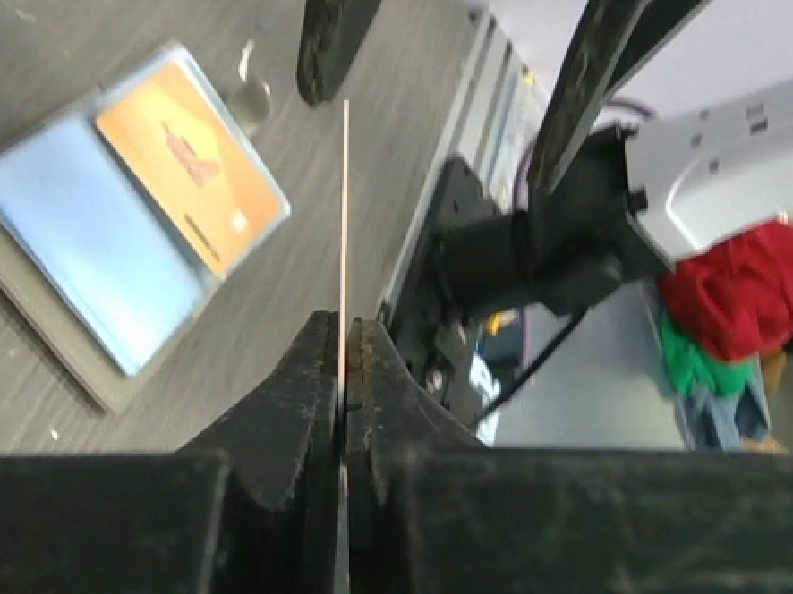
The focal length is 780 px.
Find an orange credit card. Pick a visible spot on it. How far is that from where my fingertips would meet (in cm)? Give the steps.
Where the fingertips would meet: at (339, 327), depth ≈ 14.9 cm
Orange credit card: at (165, 131), depth ≈ 34.0 cm
Forward = object depth - fingertip depth = 34.0 - 14.9 = 19.1 cm
Right of the fingertips ≈ -8.0 cm
Down from the fingertips ≈ -6.3 cm
Straight-line distance = √(forward² + right² + down²) = √(19.1² + (-8.0)² + (-6.3)²) = 21.6 cm
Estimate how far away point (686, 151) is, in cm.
39.2
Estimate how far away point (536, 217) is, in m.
0.44
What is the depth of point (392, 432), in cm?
8.5
